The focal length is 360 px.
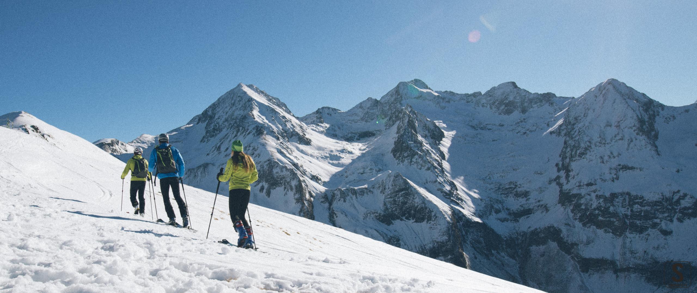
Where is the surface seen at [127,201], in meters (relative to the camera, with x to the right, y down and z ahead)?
(-9.64, 2.40, 15.55)

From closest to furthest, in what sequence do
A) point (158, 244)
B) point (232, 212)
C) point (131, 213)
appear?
point (158, 244) → point (232, 212) → point (131, 213)

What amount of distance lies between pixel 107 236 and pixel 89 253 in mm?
1766

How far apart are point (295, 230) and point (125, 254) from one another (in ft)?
36.5

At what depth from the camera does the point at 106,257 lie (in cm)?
565

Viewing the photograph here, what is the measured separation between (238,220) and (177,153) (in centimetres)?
413

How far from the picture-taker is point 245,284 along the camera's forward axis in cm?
527

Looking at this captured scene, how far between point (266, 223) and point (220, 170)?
7.22 m

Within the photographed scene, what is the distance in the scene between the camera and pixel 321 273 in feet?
21.6

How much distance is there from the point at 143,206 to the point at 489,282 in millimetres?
12091

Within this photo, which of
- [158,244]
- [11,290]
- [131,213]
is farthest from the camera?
[131,213]

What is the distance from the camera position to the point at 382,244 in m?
19.7

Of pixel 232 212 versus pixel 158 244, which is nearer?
pixel 158 244

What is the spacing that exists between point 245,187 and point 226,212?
826 cm

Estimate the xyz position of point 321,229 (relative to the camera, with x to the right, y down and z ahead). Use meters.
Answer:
(-1.49, 4.52, 19.42)

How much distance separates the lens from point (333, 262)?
8719 mm

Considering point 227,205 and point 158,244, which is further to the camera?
point 227,205

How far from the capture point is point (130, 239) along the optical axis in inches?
294

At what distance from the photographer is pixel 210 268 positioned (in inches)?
229

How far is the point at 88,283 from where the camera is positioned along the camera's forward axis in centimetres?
461

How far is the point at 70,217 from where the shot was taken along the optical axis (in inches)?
363

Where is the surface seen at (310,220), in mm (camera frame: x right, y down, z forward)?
(-2293, 4503, 21703)

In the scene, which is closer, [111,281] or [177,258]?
[111,281]
